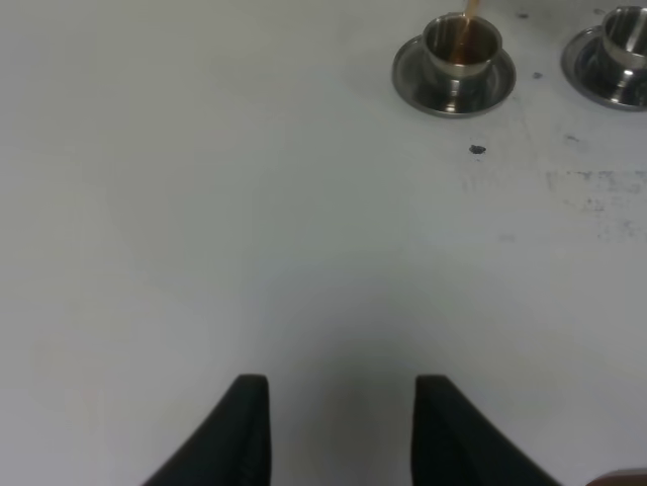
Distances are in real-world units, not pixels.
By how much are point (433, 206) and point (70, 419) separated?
0.918ft

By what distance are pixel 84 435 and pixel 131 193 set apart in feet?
0.608

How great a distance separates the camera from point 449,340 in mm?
390

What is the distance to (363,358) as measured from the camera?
1.255ft

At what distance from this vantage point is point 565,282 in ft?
1.360

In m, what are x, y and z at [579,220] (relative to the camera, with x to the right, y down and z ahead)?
(0.181, -0.019, 0.447)

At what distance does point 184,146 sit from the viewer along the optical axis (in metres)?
0.494

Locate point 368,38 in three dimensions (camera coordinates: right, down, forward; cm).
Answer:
(3.6, -19.2, 57.0)

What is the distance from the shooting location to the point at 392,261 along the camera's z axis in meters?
0.426

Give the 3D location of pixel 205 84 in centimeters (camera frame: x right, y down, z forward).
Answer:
(-10.8, -14.1, 53.7)

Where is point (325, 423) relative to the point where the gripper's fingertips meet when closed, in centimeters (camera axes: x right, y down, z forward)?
(-0.6, 7.3, 23.6)

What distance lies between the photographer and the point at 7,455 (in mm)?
348

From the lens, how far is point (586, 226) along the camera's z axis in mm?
443

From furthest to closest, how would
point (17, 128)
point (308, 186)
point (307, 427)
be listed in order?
point (17, 128)
point (308, 186)
point (307, 427)

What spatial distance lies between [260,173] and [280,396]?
18.3 cm

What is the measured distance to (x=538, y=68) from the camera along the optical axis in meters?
0.544

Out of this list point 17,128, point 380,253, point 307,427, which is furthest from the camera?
point 17,128

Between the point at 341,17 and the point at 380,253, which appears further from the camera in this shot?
the point at 341,17

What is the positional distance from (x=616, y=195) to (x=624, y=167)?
0.104 ft

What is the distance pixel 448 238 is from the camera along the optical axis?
438mm

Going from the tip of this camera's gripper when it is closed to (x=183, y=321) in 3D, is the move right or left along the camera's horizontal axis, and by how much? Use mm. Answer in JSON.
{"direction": "left", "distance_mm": 98}

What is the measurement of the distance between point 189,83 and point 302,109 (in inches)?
4.13

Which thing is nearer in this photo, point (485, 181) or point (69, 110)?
point (485, 181)

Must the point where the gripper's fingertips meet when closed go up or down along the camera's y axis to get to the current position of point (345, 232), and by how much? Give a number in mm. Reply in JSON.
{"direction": "up", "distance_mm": 40}

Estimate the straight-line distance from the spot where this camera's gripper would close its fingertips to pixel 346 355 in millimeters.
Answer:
263

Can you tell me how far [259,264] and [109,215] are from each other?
12.1cm

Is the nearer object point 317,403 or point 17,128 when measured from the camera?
point 317,403
